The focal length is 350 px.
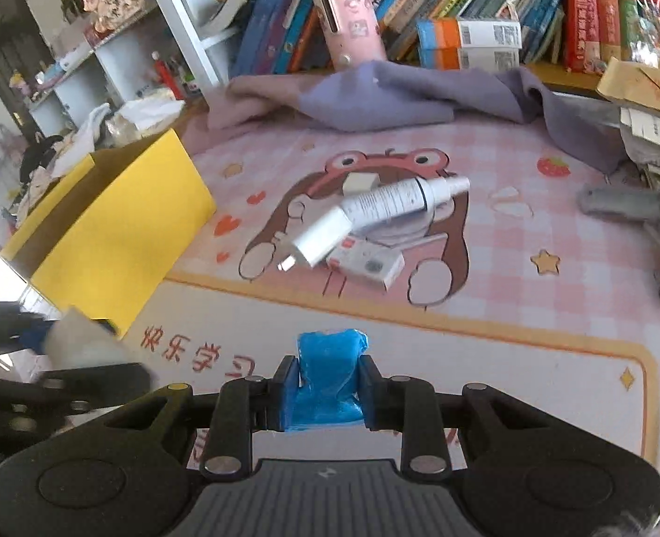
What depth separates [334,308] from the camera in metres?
0.26

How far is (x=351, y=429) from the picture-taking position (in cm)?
19.8

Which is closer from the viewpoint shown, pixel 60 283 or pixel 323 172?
pixel 60 283

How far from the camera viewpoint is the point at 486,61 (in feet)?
1.27

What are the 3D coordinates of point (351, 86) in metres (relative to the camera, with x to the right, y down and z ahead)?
(0.028, -0.231, 0.400)

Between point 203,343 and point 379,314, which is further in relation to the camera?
point 203,343

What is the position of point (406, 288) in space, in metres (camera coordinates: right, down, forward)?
(0.057, 0.015, 0.256)

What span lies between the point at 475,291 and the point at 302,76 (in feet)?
1.38

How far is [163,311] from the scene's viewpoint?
1.024 feet

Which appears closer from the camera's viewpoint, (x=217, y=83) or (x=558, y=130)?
(x=558, y=130)

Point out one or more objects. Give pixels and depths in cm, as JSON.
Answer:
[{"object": "white tube", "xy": [402, 199], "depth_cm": 28.1}, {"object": "crumpled blue wrapper", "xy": [330, 376], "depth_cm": 12.7}, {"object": "white charger plug", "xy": [323, 241], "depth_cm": 27.1}, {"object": "yellow box", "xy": [117, 231], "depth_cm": 28.7}, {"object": "small white carton", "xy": [370, 262], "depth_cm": 26.4}]

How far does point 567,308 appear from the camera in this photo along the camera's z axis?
0.20m

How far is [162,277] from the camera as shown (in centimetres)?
34.5

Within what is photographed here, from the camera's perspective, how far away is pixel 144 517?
3.8 centimetres

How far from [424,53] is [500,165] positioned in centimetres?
22.3

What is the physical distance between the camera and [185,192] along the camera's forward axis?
355 mm

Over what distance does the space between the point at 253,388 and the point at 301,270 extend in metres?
0.21

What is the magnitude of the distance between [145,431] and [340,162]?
0.38m
